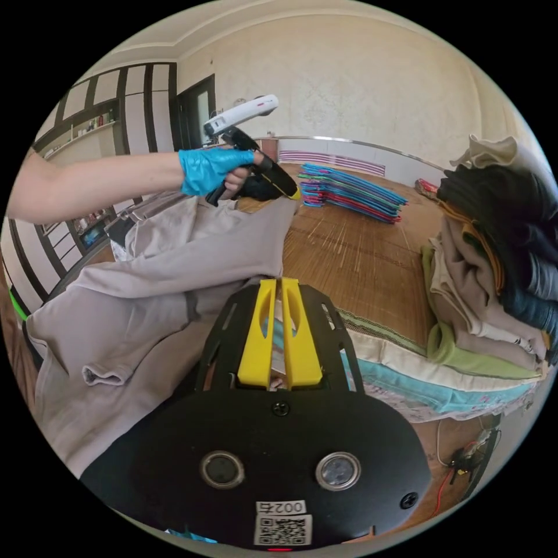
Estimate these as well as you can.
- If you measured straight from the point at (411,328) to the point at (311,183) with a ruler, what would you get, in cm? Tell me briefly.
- approx 85.2 centimeters
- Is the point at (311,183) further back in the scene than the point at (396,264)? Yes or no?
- Yes.
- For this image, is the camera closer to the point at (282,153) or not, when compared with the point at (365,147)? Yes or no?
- No.
